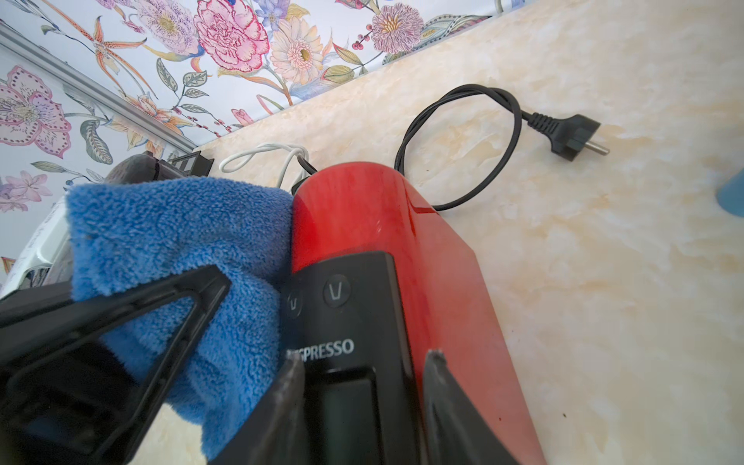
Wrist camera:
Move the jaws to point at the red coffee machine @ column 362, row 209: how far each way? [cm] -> 0.2 to the left; 3.6 up
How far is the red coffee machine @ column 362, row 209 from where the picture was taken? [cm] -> 12.9
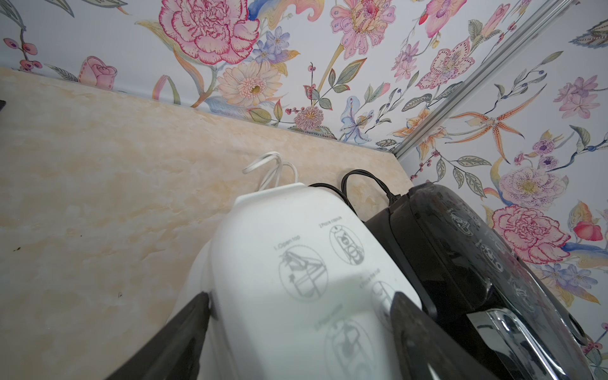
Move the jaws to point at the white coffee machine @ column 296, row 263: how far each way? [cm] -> 0.2 to the left; 2.0 up
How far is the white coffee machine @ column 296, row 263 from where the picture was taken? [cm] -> 9.0
